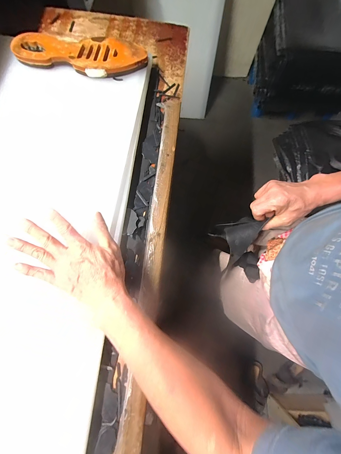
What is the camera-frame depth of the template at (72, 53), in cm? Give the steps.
Edges: (10, 49), (148, 60)
Real span across the view ≈ 31.6 cm
Apparent span = √((148 − 10)² + (60 − 49)²) = 138 px
Focal length ≈ 200 px
Depth = focal length × real span ÷ apparent span = 200 × 31.6 ÷ 138 = 45.8 cm
